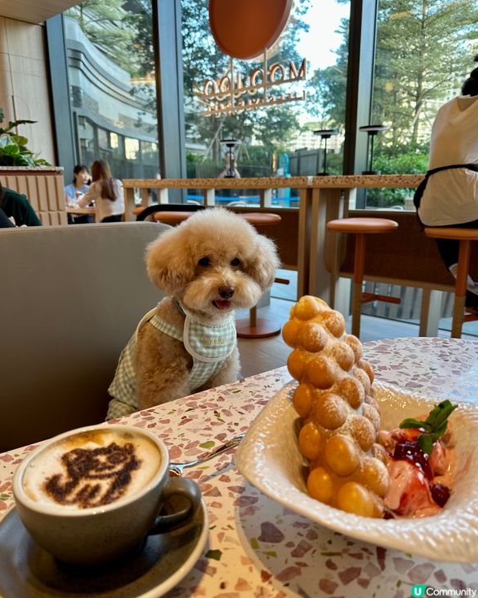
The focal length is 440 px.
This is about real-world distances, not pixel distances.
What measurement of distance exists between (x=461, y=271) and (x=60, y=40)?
6904 millimetres

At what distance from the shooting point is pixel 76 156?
695 cm

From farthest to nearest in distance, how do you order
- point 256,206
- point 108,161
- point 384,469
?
point 108,161 > point 256,206 > point 384,469

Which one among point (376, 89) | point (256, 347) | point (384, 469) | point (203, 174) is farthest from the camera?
point (203, 174)

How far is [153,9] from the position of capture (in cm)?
467

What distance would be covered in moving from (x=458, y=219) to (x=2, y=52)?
6.67 metres

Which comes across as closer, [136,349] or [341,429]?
[341,429]

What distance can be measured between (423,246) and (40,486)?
3.00 m

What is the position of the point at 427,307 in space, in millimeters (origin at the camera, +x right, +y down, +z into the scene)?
(1240, 59, 2914)

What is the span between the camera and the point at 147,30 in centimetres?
513

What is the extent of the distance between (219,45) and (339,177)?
1.89 metres

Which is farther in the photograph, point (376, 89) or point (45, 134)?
point (45, 134)

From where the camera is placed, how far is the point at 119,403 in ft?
3.82

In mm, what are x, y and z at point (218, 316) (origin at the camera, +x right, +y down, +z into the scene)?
(-57, 49, 1215)

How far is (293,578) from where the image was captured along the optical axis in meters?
0.39

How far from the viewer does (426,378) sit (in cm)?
80

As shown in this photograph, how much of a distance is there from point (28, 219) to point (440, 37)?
9.47 feet

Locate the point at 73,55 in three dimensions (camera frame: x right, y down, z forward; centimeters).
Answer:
(-248, -364, 662)

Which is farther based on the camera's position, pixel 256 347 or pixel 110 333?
pixel 256 347

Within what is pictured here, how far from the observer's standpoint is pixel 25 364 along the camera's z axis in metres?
1.05

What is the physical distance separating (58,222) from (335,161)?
2.30 meters

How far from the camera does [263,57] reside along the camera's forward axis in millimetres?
3441

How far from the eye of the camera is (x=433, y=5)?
2961mm
